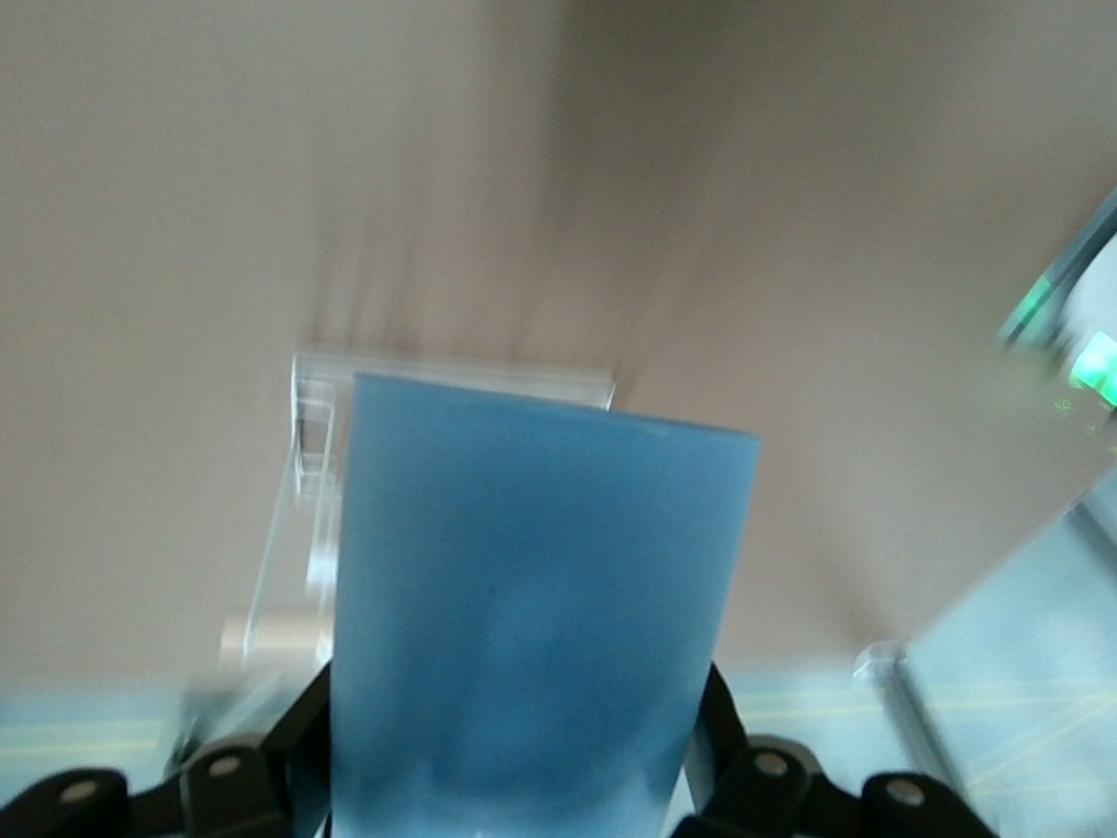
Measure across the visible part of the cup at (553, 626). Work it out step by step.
True size: about 6.4 cm
Edges: (338, 605), (714, 642)
Apparent size = sqrt((714 - 338)^2 + (642 - 605)^2) = 378 px
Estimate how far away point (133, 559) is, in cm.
58.6
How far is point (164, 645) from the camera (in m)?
0.69
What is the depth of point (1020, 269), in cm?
47.0
